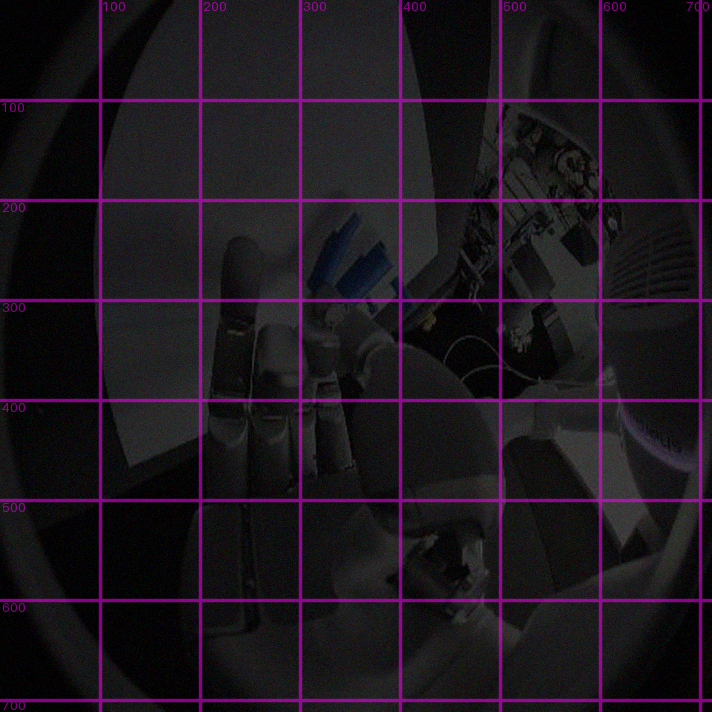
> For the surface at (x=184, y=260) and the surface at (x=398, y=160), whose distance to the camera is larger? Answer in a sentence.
Of the surface at (x=184, y=260) and the surface at (x=398, y=160), the one farther from the camera is the surface at (x=398, y=160).
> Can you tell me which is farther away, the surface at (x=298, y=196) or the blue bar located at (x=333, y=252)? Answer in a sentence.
Of the surface at (x=298, y=196) and the blue bar located at (x=333, y=252), the more distant from the viewpoint is the blue bar located at (x=333, y=252).
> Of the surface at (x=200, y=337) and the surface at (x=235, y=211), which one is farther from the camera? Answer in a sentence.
Between the surface at (x=235, y=211) and the surface at (x=200, y=337), the object deeper in the scene is the surface at (x=200, y=337).
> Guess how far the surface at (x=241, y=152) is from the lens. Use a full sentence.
The distance between the camera and the surface at (x=241, y=152) comes out to 2.2 in.
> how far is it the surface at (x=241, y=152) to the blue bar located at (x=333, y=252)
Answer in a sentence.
The vector from the surface at (x=241, y=152) to the blue bar located at (x=333, y=252) has a length of 2.9 in.
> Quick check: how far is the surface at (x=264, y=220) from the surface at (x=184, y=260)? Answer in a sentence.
The surface at (x=264, y=220) and the surface at (x=184, y=260) are 1.8 in apart.
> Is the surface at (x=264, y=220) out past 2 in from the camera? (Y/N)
Y
